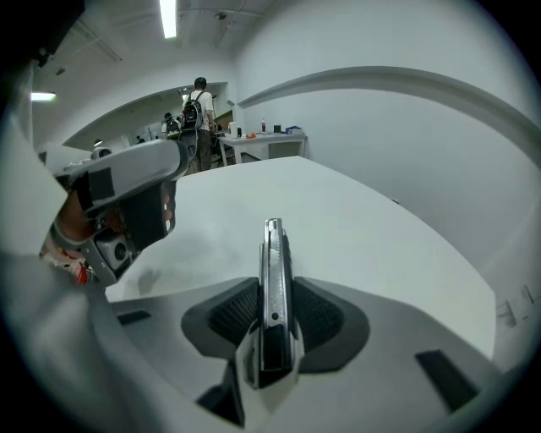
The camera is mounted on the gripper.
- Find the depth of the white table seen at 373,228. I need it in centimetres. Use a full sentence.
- From the viewpoint of this photo, the white table seen at 373,228 is 21.3 centimetres away.
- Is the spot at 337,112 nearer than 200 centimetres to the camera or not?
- yes
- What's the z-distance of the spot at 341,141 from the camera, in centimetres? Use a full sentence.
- The camera is separated from the spot at 341,141 by 122.4 centimetres.
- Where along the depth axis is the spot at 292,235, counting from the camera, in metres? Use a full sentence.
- The distance from the camera to the spot at 292,235 is 0.207 metres.
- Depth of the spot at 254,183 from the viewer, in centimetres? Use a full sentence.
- Looking through the camera, the spot at 254,183 is about 35.1 centimetres away.
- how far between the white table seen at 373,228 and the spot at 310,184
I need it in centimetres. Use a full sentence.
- A string stretched from the white table seen at 373,228 to the spot at 310,184 would measure 19.8 centimetres.
